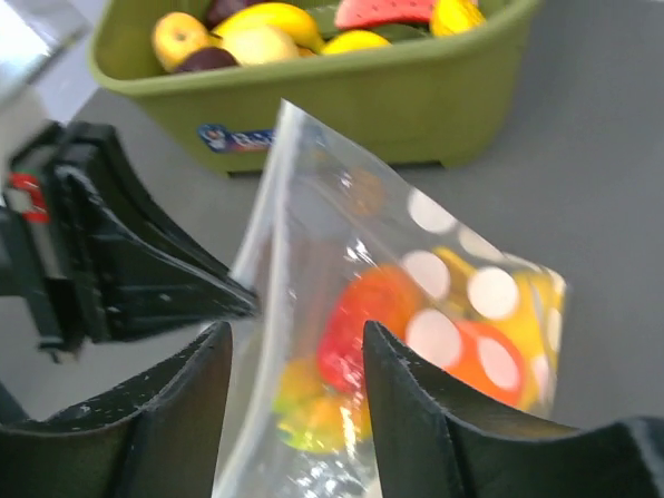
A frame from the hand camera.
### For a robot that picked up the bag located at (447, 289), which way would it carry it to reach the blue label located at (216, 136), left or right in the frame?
left

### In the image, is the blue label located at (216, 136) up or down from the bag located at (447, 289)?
up

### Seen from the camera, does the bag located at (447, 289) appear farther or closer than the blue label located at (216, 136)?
closer

